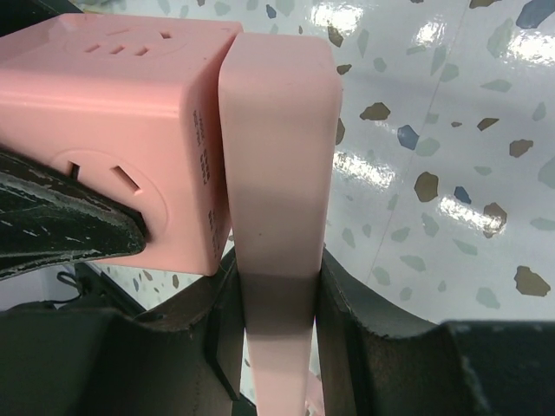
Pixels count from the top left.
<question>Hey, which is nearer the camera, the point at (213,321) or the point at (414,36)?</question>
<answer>the point at (213,321)</answer>
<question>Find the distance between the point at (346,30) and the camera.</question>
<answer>approx. 211 millimetres</answer>
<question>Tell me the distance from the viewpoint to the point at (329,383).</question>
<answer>approx. 92 millimetres</answer>
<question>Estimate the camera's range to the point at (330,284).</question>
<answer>approx. 99 millimetres</answer>
